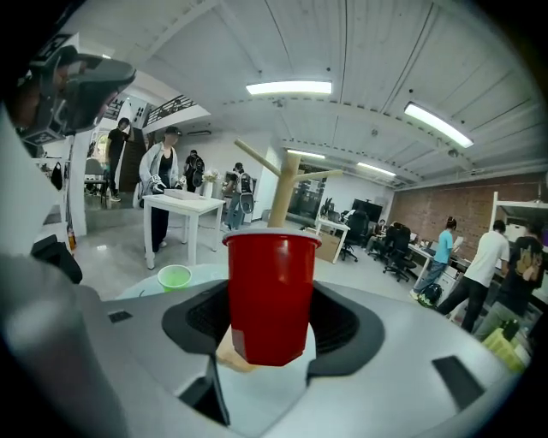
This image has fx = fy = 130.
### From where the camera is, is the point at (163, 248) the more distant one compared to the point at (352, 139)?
No

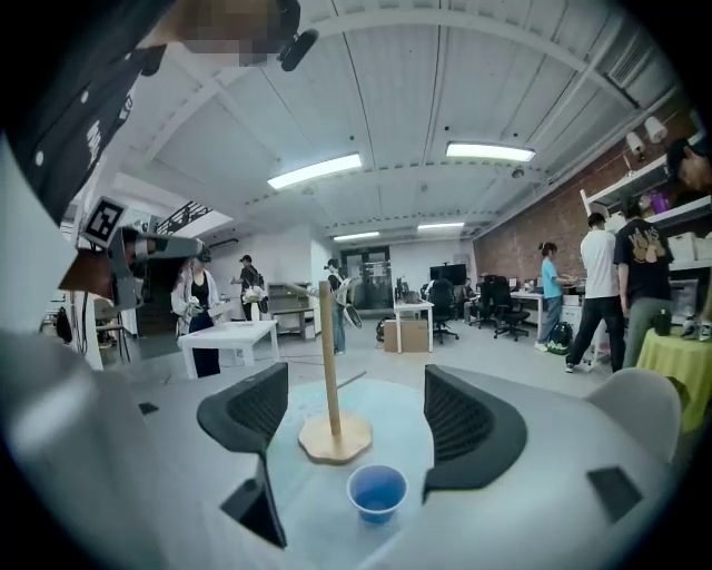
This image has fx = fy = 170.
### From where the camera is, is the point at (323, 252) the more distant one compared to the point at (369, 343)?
Yes

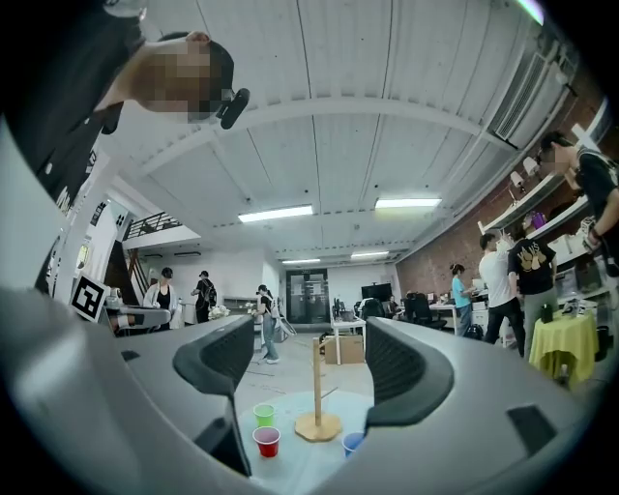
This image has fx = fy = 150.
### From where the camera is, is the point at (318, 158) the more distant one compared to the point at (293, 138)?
Yes

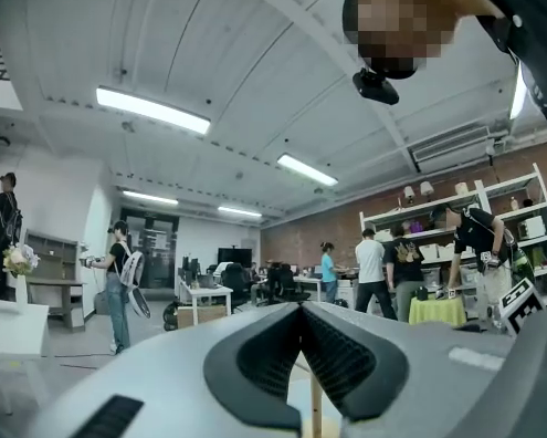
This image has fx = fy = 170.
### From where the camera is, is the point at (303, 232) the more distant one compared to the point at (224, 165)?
Yes

